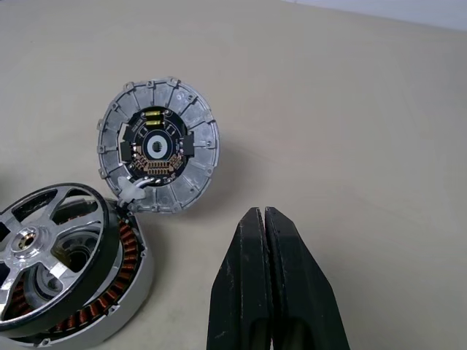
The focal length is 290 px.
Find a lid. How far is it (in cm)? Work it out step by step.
Pixel: (157, 142)
Endpoints: (157, 79), (157, 211)
Apparent size = 211 − 79 = 132 px
Actual size ≈ 8.6 cm
Distance from the camera = focal length × actual size ÷ apparent size = 290 × 8.6 ÷ 132 = 18.9 cm
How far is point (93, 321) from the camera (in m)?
0.144
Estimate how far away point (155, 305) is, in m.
0.157
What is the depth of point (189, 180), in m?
0.183
